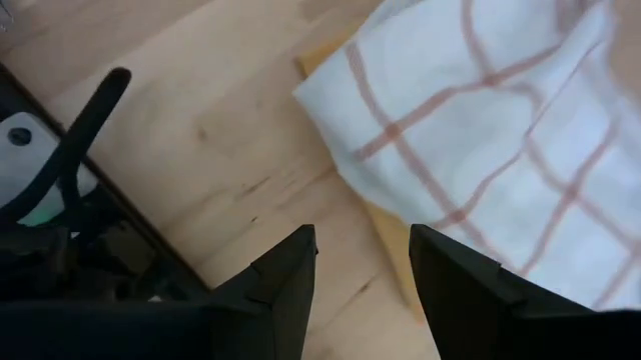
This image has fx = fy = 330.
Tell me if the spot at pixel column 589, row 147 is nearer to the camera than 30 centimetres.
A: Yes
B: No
A
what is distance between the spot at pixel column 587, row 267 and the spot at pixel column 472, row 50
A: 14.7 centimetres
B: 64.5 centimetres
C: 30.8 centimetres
A
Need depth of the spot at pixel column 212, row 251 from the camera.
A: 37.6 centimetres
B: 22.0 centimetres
B
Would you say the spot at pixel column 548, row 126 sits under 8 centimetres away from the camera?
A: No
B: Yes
A
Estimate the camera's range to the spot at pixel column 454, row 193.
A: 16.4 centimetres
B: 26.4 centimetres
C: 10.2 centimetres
A
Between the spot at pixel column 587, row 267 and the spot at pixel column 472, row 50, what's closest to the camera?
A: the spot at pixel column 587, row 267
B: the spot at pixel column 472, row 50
B
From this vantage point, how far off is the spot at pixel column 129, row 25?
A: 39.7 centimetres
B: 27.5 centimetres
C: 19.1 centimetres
C
